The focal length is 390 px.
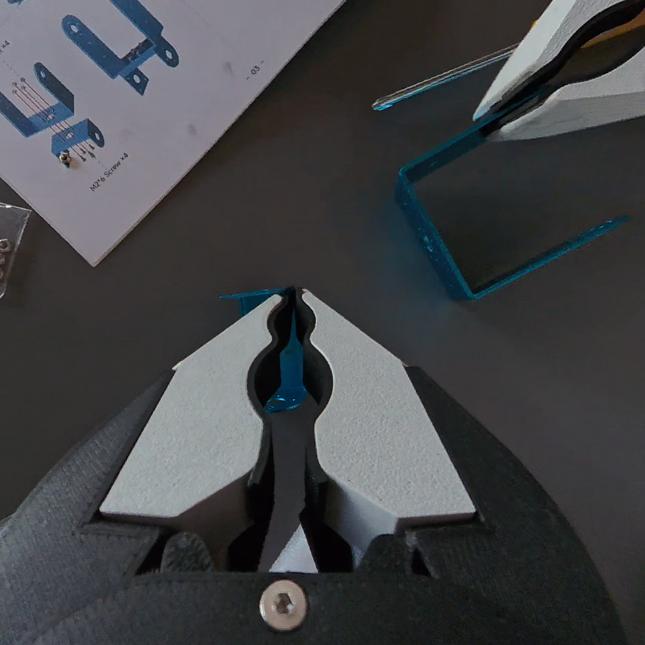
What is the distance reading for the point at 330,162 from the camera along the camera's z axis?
6.77 inches

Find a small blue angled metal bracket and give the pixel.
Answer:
(286, 369)

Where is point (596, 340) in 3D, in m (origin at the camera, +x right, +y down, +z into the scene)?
(0.116, 0.008, 0.177)

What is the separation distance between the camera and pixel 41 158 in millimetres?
160

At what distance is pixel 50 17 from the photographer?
162mm

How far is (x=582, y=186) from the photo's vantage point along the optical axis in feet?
0.594

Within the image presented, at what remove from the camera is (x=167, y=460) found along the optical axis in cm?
7.1

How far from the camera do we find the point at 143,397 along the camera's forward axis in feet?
0.279

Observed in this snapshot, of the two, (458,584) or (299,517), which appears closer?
(458,584)

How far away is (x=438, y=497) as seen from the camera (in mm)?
68

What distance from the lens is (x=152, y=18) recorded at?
0.164 metres

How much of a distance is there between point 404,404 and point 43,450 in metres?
0.150

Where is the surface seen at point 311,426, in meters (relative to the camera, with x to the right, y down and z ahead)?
(-0.005, 0.044, 0.163)

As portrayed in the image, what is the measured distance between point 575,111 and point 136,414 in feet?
0.519

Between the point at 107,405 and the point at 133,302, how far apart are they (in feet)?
0.143

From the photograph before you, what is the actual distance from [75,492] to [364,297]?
4.99 inches
